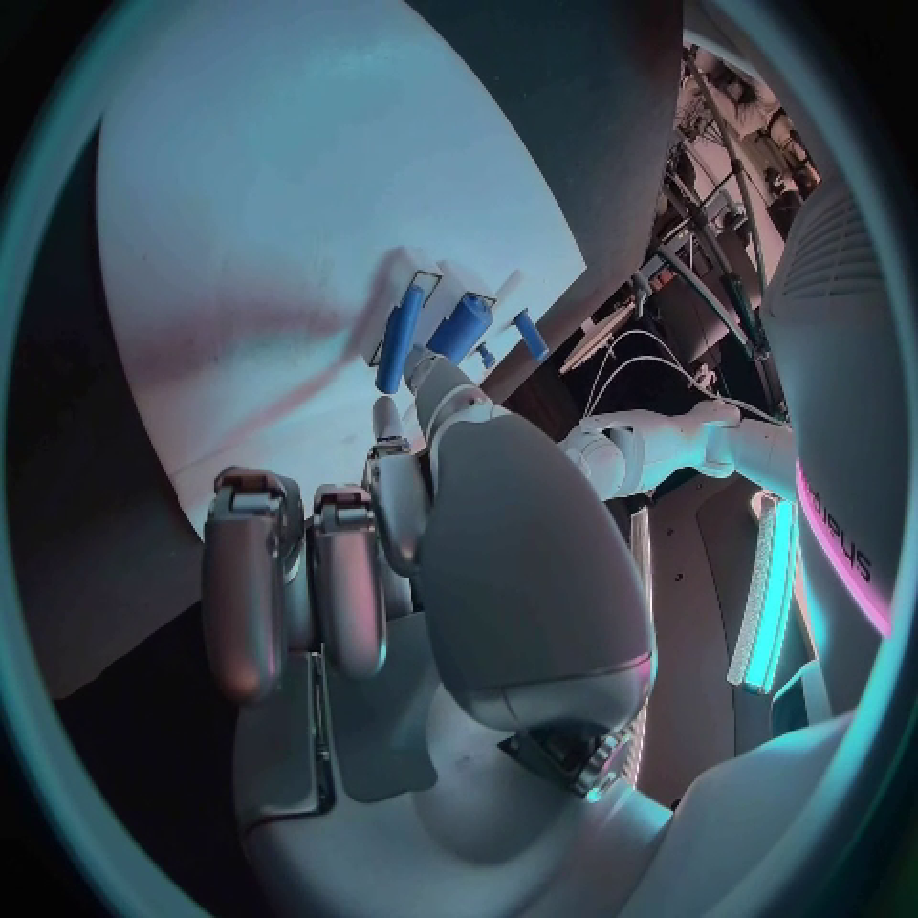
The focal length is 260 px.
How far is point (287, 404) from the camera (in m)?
0.13
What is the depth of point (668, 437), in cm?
34.2
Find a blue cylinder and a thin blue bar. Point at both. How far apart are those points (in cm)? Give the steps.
Blue cylinder: at (459, 326), depth ≈ 14.2 cm
Thin blue bar: at (402, 339), depth ≈ 12.3 cm
Difference across the image ≈ 3.2 cm
Depth difference = 14.2 - 12.3 = 1.9 cm
Total distance = √(difference across the image² + depth difference²) = √(3.2² + 1.9²) = 3.7 cm
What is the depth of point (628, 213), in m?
0.21
